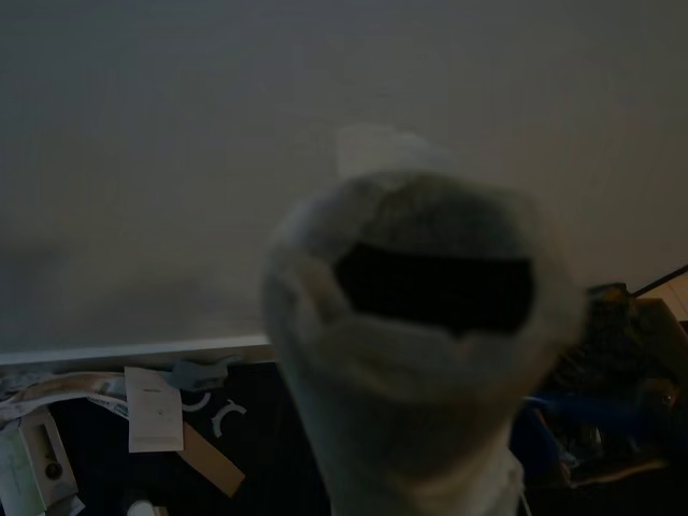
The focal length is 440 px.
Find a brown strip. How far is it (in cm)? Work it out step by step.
Pixel: (210, 463)
Edge pixels: (184, 439), (236, 487)
Apparent span = sqrt((236 - 184)^2 + (487 - 439)^2) = 71 px
Real span: about 12.2 cm
Distance from the camera = focal length * real span / apparent span = 440 * 12.2 / 71 = 75.6 cm
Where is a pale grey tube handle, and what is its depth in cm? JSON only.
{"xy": [418, 334], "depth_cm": 11.0}
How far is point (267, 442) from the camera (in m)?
0.786
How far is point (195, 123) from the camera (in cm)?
37.3
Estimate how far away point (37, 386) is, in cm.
68.1
